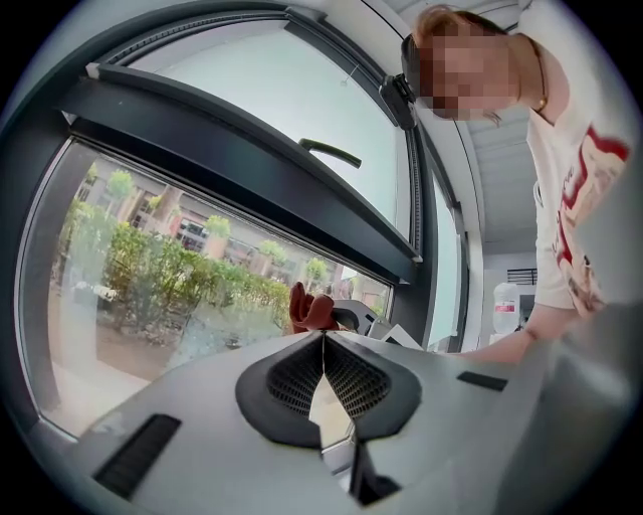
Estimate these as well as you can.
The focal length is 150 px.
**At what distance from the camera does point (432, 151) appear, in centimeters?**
About 124.5 cm

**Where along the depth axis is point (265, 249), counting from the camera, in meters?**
About 0.261 m

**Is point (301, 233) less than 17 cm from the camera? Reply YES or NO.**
NO

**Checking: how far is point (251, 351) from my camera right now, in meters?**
About 0.072 m

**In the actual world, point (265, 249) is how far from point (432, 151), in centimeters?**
About 197.2 cm

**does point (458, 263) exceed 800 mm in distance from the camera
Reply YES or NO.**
YES

